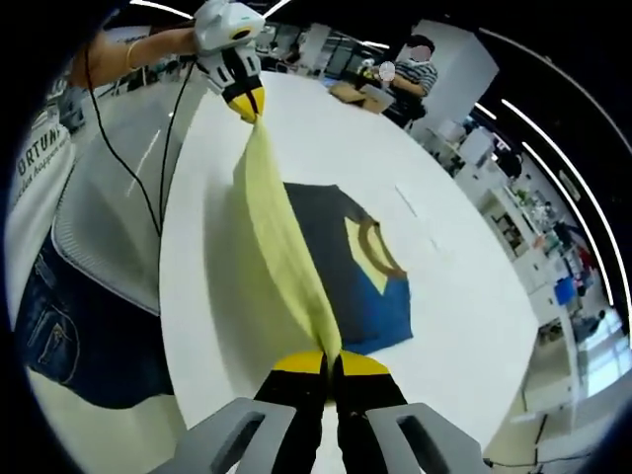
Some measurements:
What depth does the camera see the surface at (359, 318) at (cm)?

28.4cm

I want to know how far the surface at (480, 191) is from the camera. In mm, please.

1745mm

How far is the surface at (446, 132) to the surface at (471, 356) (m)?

2.637m

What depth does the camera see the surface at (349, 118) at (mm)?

837mm

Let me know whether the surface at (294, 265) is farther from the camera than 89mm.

yes

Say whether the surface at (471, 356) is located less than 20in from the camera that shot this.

yes

